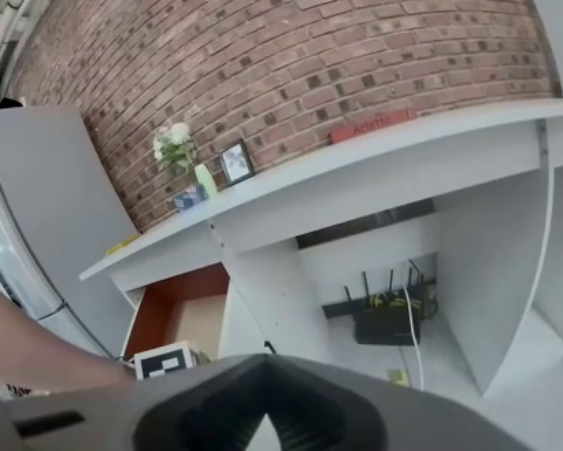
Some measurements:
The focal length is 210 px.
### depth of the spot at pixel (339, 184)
Maybe 240 millimetres.

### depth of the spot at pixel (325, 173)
Maybe 238 millimetres.

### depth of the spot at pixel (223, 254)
Maybe 305 millimetres.

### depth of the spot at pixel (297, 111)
Maybe 702 millimetres.

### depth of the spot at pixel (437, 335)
Maybe 603 millimetres.

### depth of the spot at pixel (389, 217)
Maybe 704 millimetres.

